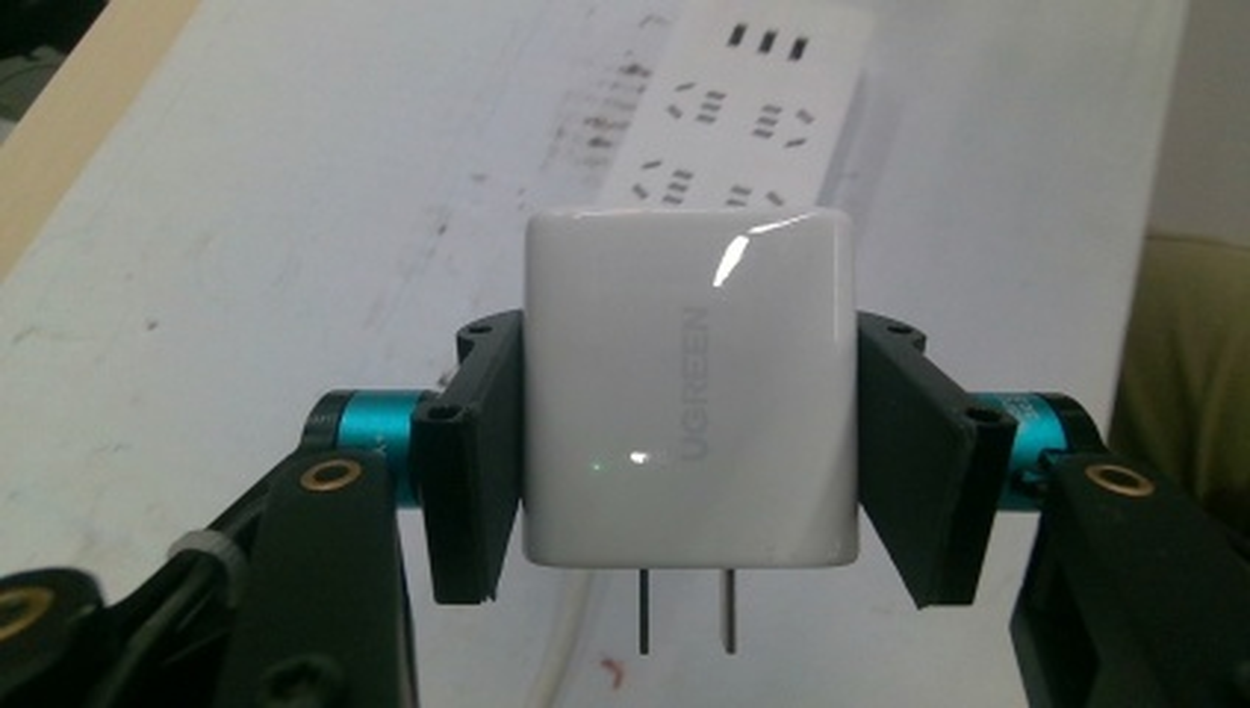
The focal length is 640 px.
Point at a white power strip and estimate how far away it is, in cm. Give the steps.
Pixel: (741, 119)
Endpoints: (653, 82), (835, 142)
Size in the image = √((835 - 653)² + (142 - 82)²) = 192 px
Physical size ≈ 8.4 cm
Distance = focal length × physical size / size in the image = 640 × 8.4 / 192 = 28.0 cm
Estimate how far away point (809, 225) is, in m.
0.093
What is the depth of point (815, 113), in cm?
27.0
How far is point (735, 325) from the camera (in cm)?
9.2
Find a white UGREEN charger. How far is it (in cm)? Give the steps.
Pixel: (691, 302)
Endpoints: (691, 210), (691, 567)
Size in the image = 567 - 210 = 357 px
Physical size ≈ 5.1 cm
Distance = focal length × physical size / size in the image = 640 × 5.1 / 357 = 9.1 cm
